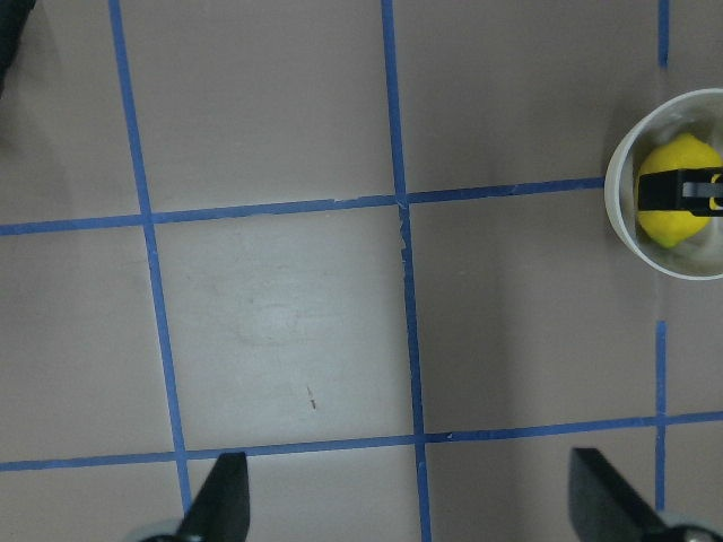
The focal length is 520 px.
State the gripper-frame displacement from the fingertips to the lemon at 669,228.
[A] 24.0cm to the left; 6.3cm up; 28.9cm forward [B] 24.0cm to the right; 6.3cm down; 28.9cm forward [C] 24.0cm to the right; 6.3cm up; 28.9cm forward [D] 24.0cm to the left; 6.3cm down; 28.9cm forward
=> [C] 24.0cm to the right; 6.3cm up; 28.9cm forward
